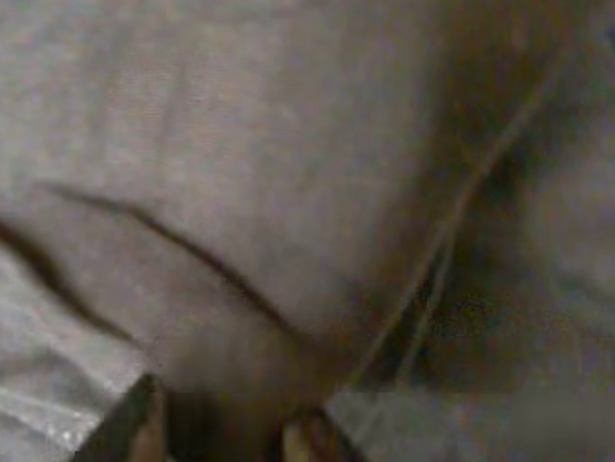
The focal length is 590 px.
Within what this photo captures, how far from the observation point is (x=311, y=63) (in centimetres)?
10.3

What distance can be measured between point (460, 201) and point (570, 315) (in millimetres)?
26

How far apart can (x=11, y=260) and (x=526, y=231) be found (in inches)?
3.77

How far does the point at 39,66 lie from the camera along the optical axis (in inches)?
4.32

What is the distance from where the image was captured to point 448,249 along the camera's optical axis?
10.7cm

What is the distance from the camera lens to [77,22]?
4.23 inches

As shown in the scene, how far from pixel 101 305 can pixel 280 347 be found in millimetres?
36

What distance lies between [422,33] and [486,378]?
0.060 meters

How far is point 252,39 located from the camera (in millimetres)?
104

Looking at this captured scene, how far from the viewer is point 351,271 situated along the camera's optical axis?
10.9 cm

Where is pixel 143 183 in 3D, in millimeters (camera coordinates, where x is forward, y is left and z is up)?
(111, 32, 9)

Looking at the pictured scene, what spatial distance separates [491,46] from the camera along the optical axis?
0.326ft

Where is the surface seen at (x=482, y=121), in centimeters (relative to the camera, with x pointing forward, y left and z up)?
(10.2, -2.8, 1.8)

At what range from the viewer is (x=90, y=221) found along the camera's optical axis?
11.3 centimetres

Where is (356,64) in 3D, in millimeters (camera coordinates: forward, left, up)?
(102, -8, 29)

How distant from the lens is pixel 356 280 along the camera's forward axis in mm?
109

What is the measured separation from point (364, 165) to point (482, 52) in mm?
26
